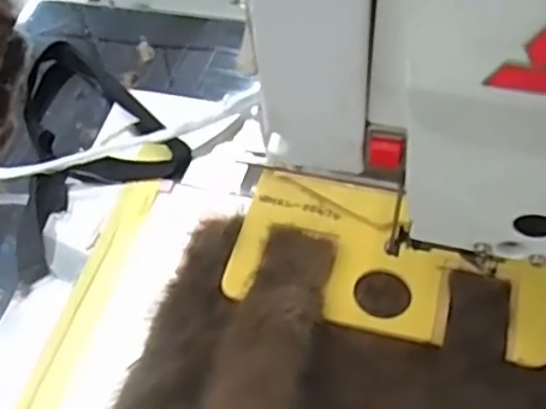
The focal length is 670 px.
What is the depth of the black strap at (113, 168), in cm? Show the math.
Opposite edges: (43, 50), (43, 276)
True span ≈ 16.1 cm
Apparent span = 276 − 50 = 226 px
Depth = focal length × true span ÷ apparent span = 670 × 16.1 ÷ 226 = 47.7 cm
